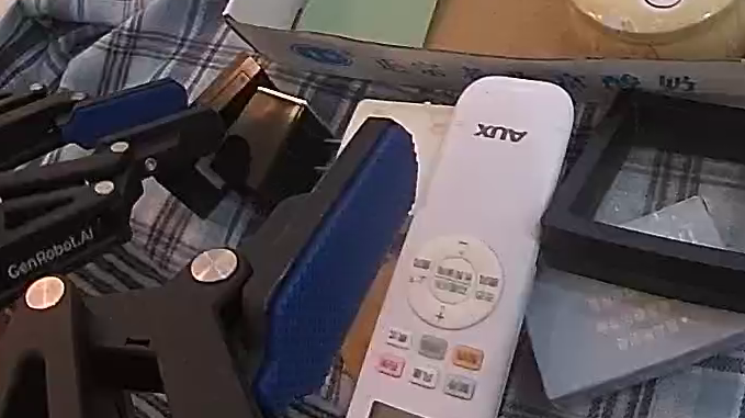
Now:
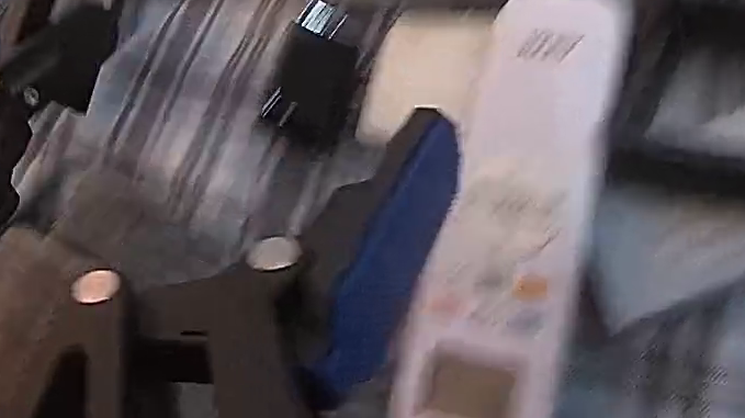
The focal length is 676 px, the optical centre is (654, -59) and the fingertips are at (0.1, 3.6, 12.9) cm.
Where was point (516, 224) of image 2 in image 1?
[458, 296]
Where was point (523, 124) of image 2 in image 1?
[472, 203]
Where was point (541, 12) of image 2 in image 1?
[499, 96]
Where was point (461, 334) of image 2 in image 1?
[401, 392]
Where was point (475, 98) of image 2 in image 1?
[431, 174]
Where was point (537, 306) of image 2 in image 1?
[472, 375]
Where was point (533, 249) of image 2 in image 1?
[472, 322]
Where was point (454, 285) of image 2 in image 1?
[397, 347]
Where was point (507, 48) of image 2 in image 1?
[464, 129]
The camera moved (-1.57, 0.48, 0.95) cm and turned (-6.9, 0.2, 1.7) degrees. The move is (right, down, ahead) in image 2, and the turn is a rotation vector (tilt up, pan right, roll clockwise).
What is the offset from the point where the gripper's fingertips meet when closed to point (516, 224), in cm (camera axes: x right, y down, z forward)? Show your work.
Same point in image 1: (458, 296)
Lens distortion: too large to triangulate
Depth ≈ 16.2 cm
Right of the camera ≈ -3.6 cm
Down from the camera ≈ 7.3 cm
From the fingertips = (right, down, depth) − fingertips = (-3.6, 7.3, 16.2) − (0.1, 3.6, 12.9) = (-3.7, 3.7, 3.3) cm
Between the fingers? no
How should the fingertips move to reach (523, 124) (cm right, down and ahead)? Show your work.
Same point in image 1: (472, 203)
Lens distortion: too large to triangulate
Depth ≈ 18.0 cm
Right of the camera ≈ -3.6 cm
Down from the camera ≈ 5.1 cm
From the fingertips = (right, down, depth) − fingertips = (-3.6, 5.1, 18.0) − (0.1, 3.6, 12.9) = (-3.7, 1.5, 5.1) cm
Between the fingers? no
